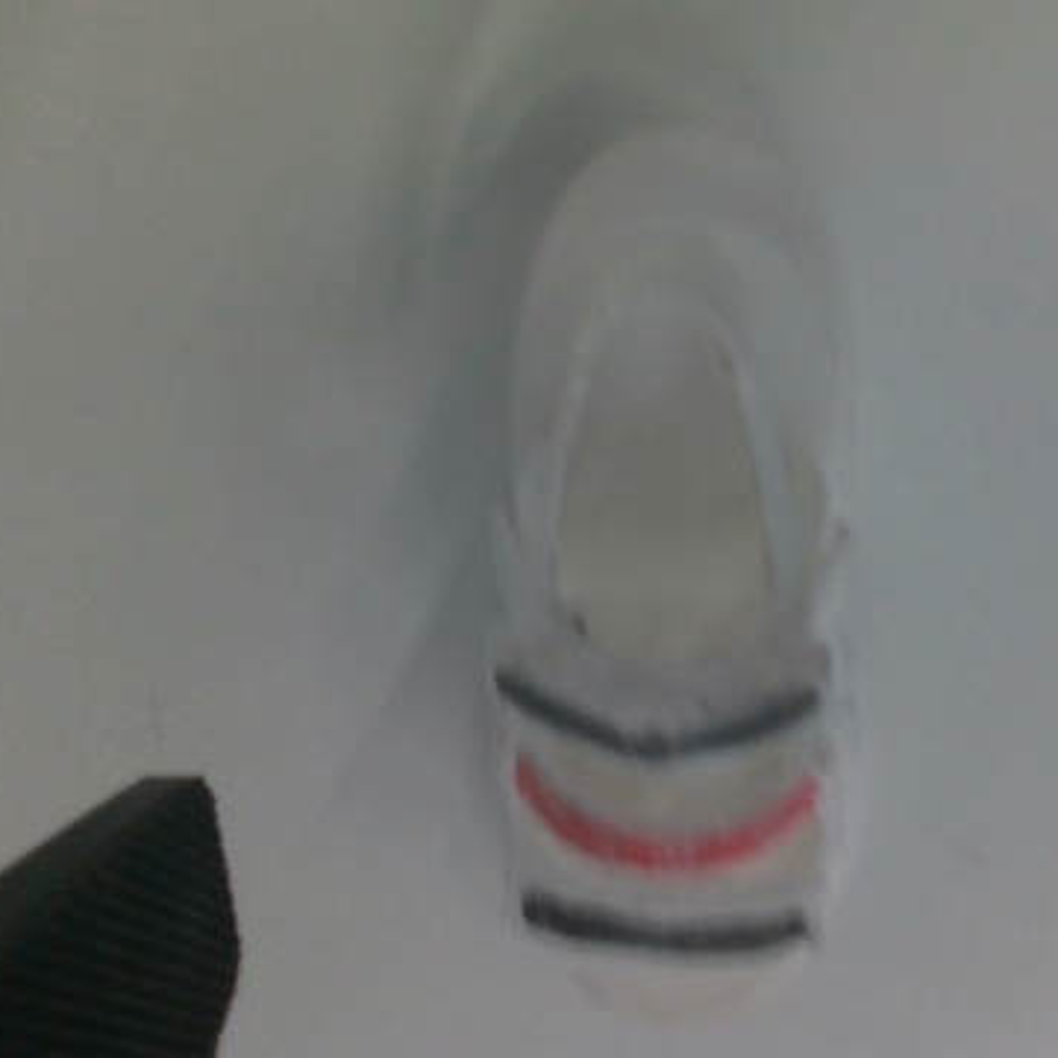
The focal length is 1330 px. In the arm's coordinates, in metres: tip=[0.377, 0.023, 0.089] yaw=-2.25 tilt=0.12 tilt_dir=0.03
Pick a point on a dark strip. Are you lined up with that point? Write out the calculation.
Dark strip: at (583, 924)
Where the gripper would land: (760, 578)
Offset right in the image ~ -0.026 m
Offset up in the image ~ -0.047 m
Image right, in the arm's axes = (cos(yaw), sin(yaw)) = (cos(-2.25), sin(-2.25)) = (-0.628, -0.778)
Image up, in the arm's axes = (-sin(yaw), cos(yaw)) = (0.778, -0.628)
Move = offset right * image right + offset up * image up = -0.026 * (-0.628, -0.778) + (-0.047) * (0.778, -0.628) = (-0.020, 0.050) m
Goal = tip + move = (0.377, 0.023) + (-0.020, 0.050) = (0.357, 0.073) m
Length of the move = sqrt((-0.020)**2 + 0.050**2) = 0.054 m
Lined up (within 0.02 m)? 0.054 >= 0.02, so no
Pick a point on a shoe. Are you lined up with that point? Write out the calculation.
Shoe: at (674, 706)
Where the gripper would land: (760, 578)
Offset right in the image ~ -0.011 m
Offset up in the image ~ -0.012 m
Image right, in the arm's axes = (cos(yaw), sin(yaw)) = (cos(-2.25), sin(-2.25)) = (-0.628, -0.778)
Image up, in the arm's axes = (-sin(yaw), cos(yaw)) = (0.778, -0.628)
Move = offset right * image right + offset up * image up = -0.011 * (-0.628, -0.778) + (-0.012) * (0.778, -0.628) = (-0.002, 0.016) m
Goal = tip + move = (0.377, 0.023) + (-0.002, 0.016) = (0.375, 0.039) m
Length of the move = sqrt((-0.002)**2 + 0.016**2) = 0.016 m
Lined up (within 0.02 m)? 0.016 < 0.02, so yes
